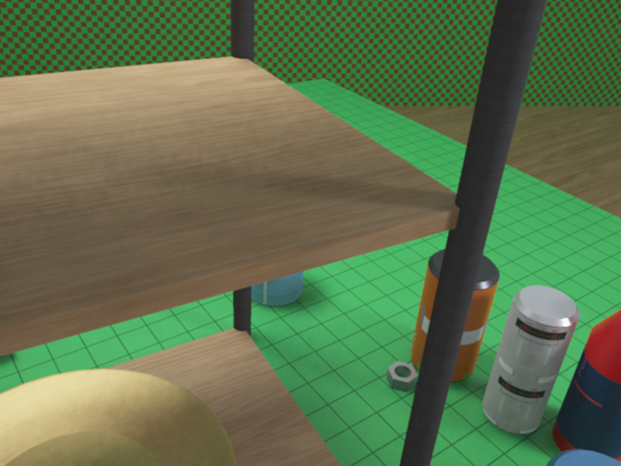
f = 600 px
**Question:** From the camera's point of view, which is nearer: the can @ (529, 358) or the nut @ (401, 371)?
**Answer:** the can

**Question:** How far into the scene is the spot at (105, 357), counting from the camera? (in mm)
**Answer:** 600 millimetres

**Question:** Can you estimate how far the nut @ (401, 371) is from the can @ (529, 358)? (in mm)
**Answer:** 140 millimetres

